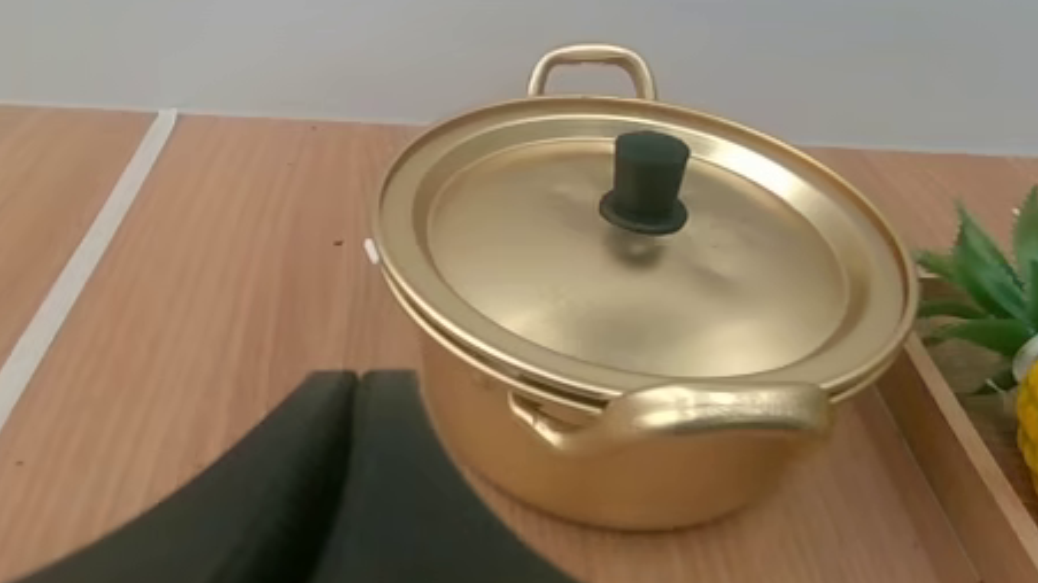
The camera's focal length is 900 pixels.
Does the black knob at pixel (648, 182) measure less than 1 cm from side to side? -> no
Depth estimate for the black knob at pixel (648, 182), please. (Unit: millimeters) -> roughly 274 mm
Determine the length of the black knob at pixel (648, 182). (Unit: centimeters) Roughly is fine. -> roughly 3 cm
